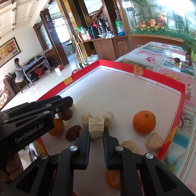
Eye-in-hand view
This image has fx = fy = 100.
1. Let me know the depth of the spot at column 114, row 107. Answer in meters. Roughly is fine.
0.18 m.
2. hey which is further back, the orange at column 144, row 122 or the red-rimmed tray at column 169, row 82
The red-rimmed tray.
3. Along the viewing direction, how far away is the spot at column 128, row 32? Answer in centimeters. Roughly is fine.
117 cm.
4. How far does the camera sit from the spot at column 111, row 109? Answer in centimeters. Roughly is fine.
18 cm.
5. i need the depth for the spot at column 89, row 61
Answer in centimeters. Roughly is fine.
183 cm.
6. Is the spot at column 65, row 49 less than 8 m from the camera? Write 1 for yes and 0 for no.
1
